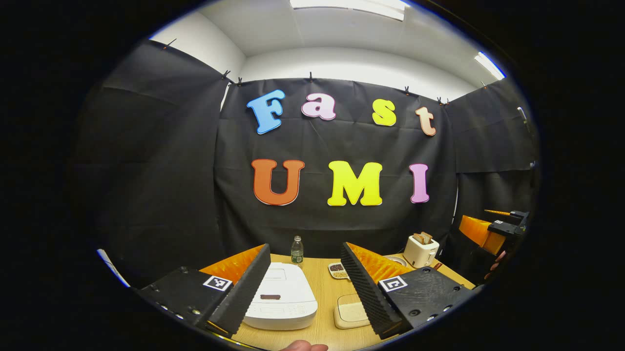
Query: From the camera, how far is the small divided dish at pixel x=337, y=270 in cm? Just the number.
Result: 60.0
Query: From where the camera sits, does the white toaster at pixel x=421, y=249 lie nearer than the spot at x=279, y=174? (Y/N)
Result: Y
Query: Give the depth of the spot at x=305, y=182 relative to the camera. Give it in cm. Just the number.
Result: 89.1
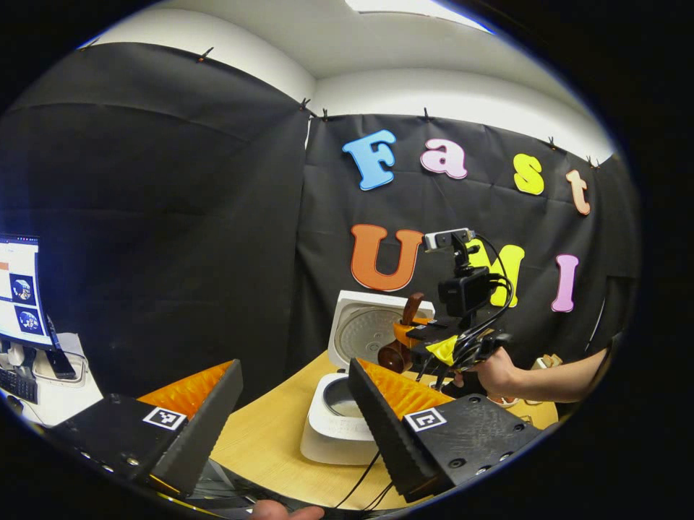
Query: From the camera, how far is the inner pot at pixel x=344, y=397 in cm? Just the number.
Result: 49.8
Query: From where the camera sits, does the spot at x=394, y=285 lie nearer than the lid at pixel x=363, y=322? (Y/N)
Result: N
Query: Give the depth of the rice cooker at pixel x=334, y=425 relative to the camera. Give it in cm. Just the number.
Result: 28.1
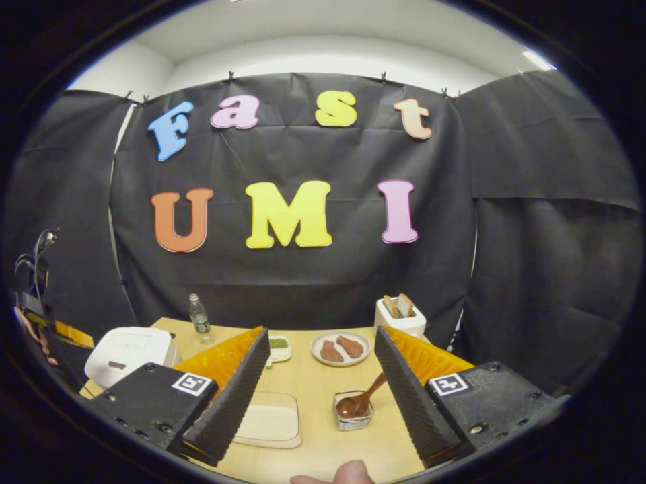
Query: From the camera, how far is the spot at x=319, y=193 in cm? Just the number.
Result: 90.0
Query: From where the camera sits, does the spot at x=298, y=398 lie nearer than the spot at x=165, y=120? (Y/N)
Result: Y
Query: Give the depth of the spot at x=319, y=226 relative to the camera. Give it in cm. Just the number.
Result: 90.2
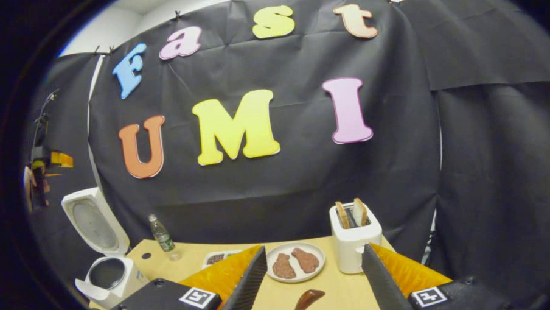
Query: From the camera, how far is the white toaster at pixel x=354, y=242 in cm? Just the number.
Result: 40.3
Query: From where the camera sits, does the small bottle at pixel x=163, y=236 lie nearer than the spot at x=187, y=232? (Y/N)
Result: Y
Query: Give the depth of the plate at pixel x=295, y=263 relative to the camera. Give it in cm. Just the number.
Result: 52.3
